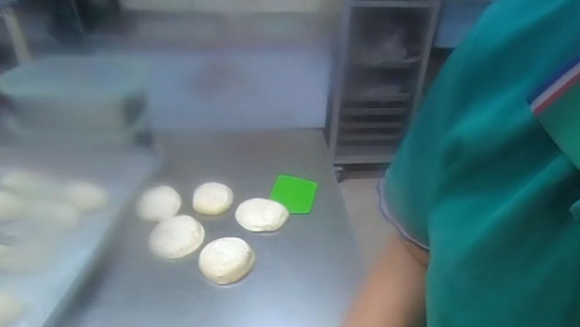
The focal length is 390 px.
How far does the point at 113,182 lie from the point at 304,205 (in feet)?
1.833

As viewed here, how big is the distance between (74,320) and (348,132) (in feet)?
5.712

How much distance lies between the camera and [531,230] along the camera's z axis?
193 millimetres

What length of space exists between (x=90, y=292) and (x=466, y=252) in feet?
1.895

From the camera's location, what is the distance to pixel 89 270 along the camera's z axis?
0.634m

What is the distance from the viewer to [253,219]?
0.745m

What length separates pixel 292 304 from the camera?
2.037 ft

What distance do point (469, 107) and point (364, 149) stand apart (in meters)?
1.959

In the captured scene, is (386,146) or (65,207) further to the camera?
(386,146)

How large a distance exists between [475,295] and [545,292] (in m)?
0.032

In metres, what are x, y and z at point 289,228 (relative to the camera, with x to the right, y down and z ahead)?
(-0.002, 0.123, 0.741)

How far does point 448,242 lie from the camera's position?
0.753 ft

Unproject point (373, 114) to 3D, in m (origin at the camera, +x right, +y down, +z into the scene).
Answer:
(0.444, -0.258, 2.092)

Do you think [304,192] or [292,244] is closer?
[292,244]

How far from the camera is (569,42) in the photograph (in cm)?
19.8

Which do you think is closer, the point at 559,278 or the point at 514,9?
the point at 559,278

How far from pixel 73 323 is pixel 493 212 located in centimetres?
57.8

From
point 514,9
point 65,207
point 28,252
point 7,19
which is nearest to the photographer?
point 514,9

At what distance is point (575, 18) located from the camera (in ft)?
0.656

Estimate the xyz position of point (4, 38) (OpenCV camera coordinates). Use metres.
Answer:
(-1.328, -0.579, 1.828)

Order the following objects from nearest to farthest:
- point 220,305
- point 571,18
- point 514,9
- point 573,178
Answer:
1. point 573,178
2. point 571,18
3. point 514,9
4. point 220,305

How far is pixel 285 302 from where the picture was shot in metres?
0.621

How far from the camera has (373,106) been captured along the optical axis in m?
2.058
